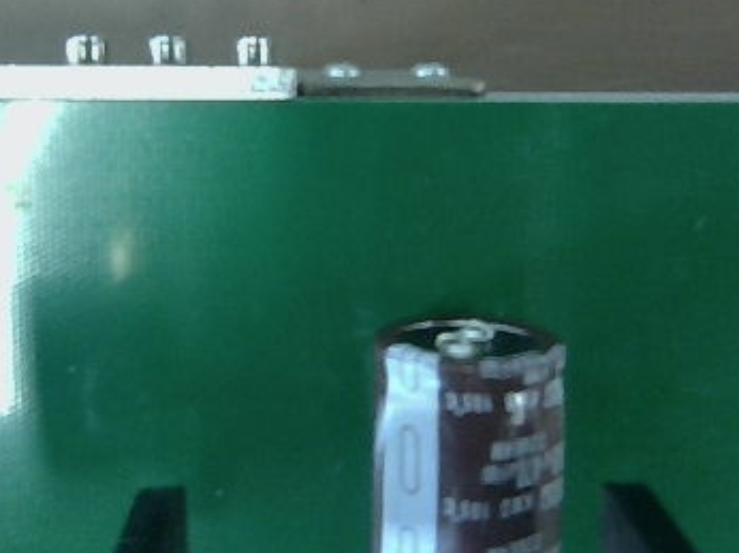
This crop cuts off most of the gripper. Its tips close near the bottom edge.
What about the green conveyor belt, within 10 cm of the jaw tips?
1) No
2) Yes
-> 2)
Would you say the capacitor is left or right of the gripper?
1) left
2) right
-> 2)
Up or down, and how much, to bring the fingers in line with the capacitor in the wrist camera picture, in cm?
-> Up by 0.8 cm.
